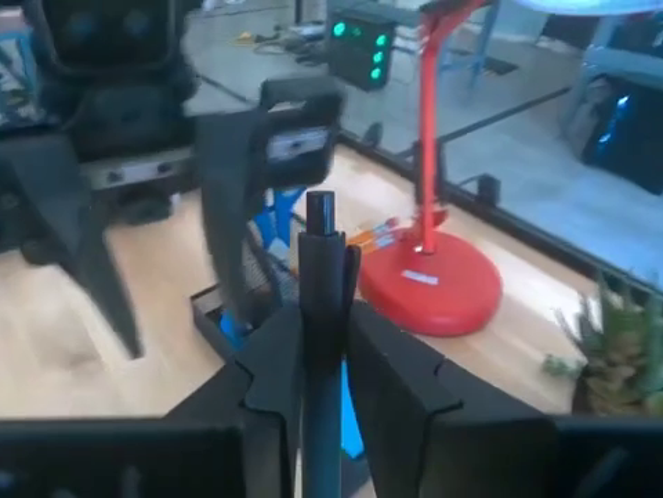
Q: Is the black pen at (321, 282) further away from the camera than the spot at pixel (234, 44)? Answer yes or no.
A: No
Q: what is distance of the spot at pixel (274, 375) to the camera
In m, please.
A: About 0.07 m from the camera.
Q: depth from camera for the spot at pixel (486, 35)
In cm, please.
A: Its depth is about 370 cm.
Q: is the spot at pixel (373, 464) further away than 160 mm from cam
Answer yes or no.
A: No
